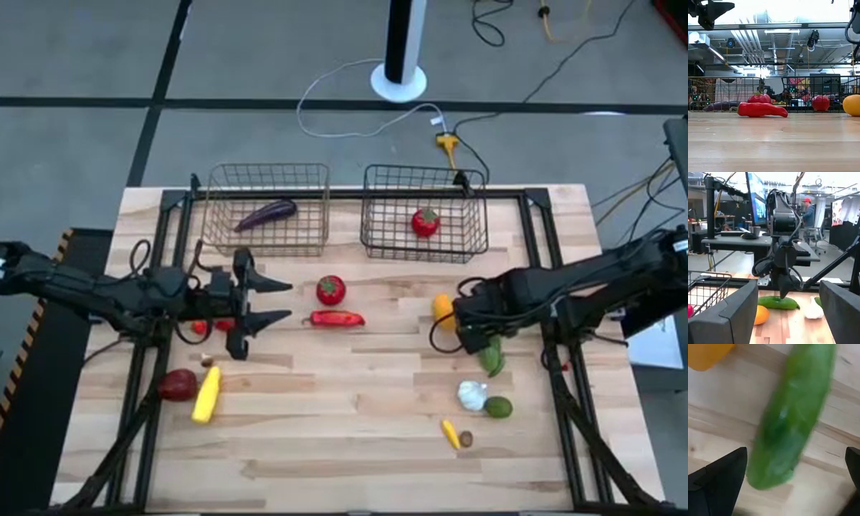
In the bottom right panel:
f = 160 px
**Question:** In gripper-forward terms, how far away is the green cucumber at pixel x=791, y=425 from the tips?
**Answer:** The along-axis distance from the fingertips to the green cucumber at pixel x=791, y=425 works out to 2.3 centimeters.

